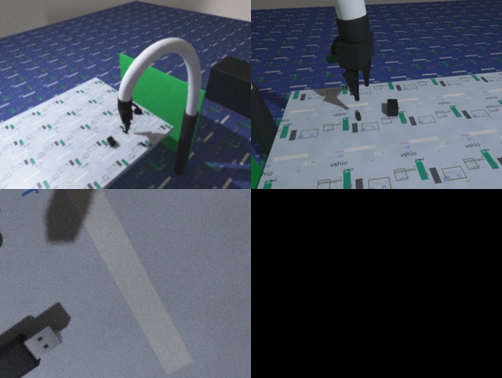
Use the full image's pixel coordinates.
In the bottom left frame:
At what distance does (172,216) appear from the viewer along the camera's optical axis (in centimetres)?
16.2

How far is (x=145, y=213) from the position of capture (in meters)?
0.16

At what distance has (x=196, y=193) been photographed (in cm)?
16.1

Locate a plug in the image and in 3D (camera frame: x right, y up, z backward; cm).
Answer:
(8,363), at (-4.2, -2.9, -15.8)

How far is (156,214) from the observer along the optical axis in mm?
161

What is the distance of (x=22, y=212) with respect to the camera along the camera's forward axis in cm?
15.7

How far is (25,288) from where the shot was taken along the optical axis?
0.16 m
